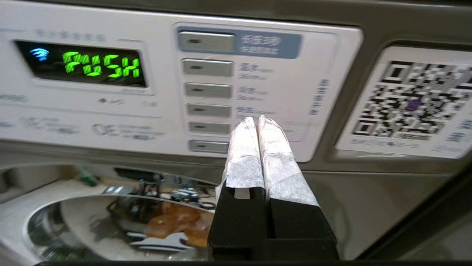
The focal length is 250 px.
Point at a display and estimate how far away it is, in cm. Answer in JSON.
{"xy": [79, 64], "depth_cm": 14.0}
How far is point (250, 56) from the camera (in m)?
0.132
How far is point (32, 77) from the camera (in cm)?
14.8
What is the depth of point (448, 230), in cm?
29.2
